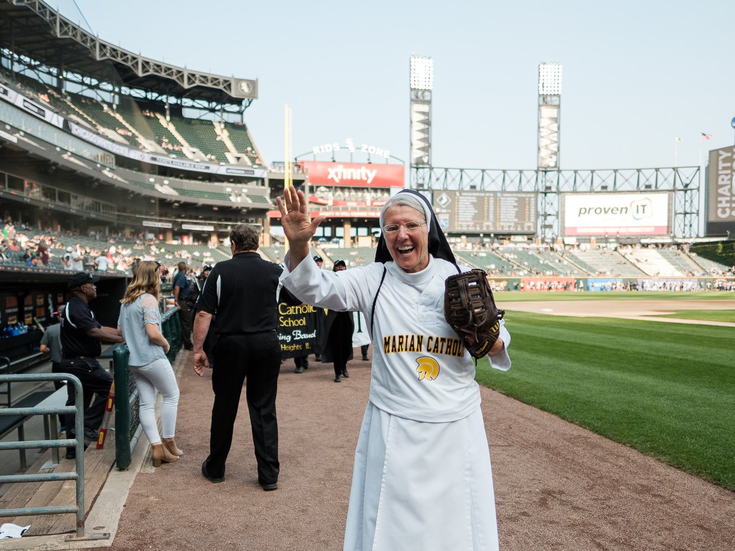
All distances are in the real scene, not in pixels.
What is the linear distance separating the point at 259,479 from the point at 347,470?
2.95 ft

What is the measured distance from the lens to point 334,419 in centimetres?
765

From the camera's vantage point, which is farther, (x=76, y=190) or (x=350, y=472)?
(x=76, y=190)

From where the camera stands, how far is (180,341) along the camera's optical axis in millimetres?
14576

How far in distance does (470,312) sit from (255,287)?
311cm

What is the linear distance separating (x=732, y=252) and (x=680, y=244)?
335 inches

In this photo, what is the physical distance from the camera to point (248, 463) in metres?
5.91

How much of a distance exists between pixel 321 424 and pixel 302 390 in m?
2.20

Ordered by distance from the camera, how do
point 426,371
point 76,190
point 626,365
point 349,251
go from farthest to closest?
1. point 349,251
2. point 76,190
3. point 626,365
4. point 426,371

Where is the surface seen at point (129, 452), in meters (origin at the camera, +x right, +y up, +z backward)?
(-2.29, -1.71, -5.62)

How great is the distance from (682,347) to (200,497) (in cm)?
1303

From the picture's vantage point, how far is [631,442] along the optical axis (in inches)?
253

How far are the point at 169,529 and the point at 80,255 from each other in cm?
1992

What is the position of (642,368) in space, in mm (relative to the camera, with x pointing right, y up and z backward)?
(5342, -1817, -11272)

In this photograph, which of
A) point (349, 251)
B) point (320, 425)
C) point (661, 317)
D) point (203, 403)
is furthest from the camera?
point (349, 251)

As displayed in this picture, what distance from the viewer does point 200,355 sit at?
17.7 ft

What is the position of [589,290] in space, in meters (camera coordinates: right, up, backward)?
(22.49, -1.53, -58.68)

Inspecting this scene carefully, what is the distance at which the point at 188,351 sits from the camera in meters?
14.9

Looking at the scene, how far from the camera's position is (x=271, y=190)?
71.7 metres

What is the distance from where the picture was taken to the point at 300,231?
249cm

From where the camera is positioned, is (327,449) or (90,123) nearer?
(327,449)

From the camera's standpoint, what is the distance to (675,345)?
48.1 feet

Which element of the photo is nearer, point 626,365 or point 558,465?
point 558,465
